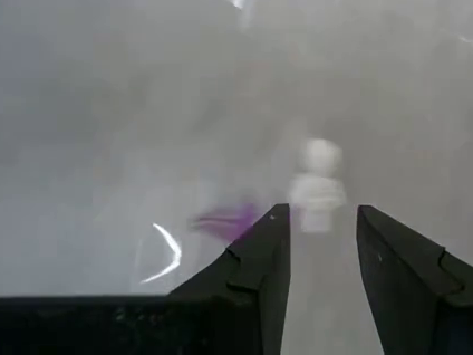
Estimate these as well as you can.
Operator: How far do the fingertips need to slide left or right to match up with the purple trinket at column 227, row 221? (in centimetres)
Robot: 3.6 to the left
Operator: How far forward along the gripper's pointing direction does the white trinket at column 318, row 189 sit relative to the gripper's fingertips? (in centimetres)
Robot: 3.8
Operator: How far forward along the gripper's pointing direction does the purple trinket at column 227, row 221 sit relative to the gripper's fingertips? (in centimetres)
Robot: 2.8
